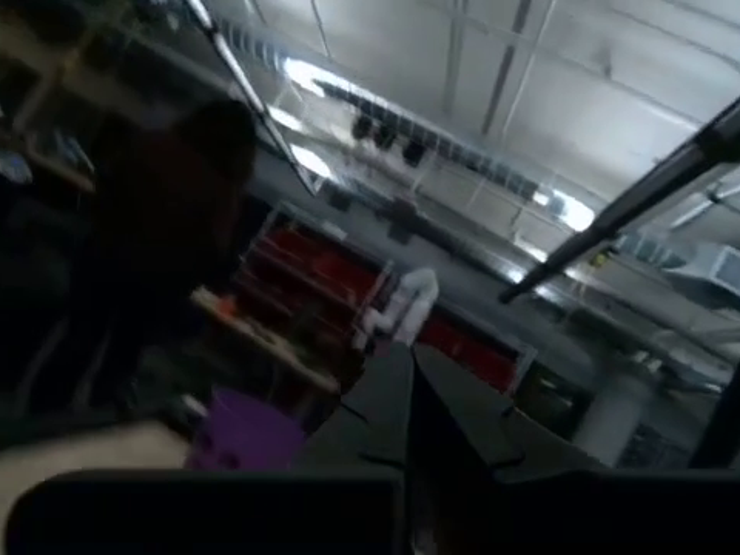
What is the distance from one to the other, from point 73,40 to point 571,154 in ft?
13.214

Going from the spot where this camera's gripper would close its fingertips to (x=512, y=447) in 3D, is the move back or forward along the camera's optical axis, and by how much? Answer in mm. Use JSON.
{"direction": "back", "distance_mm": 46}

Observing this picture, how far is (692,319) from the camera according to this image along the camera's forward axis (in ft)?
13.851

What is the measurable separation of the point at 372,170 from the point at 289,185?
82.8 cm

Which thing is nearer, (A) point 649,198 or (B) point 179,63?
(A) point 649,198

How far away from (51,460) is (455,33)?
131.70 inches

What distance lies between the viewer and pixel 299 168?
16.213 ft

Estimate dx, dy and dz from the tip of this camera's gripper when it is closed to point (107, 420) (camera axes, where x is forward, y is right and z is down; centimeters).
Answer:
(54.0, -35.6, 16.7)

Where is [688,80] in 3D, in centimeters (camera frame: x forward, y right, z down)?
(267.1, 170.9, -105.6)

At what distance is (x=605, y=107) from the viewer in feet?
10.245

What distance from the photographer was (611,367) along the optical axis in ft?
15.699

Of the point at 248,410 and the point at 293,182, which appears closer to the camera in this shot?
the point at 248,410

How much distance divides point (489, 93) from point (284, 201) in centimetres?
220.0

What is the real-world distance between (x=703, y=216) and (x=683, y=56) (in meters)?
1.513

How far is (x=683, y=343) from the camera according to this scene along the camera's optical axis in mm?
4545

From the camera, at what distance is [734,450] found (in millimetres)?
672

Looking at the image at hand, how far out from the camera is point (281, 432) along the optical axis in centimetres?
72.2

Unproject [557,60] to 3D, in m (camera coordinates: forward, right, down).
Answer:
(3.010, 1.128, -1.307)

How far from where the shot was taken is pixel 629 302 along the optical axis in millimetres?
4330

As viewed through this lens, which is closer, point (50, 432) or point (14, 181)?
point (50, 432)

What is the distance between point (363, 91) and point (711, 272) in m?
2.952

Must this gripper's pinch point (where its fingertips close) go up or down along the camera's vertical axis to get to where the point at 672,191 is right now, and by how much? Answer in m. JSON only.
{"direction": "up", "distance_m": 0.439}

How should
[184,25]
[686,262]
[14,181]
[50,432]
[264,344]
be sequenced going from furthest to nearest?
[184,25] → [686,262] → [264,344] → [14,181] → [50,432]

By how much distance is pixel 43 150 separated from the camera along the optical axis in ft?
11.165

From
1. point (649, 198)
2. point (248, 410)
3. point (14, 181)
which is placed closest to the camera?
point (248, 410)

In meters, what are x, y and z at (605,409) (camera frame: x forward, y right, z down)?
(4.669, 2.209, 1.242)

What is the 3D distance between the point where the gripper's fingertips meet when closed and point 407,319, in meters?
2.599
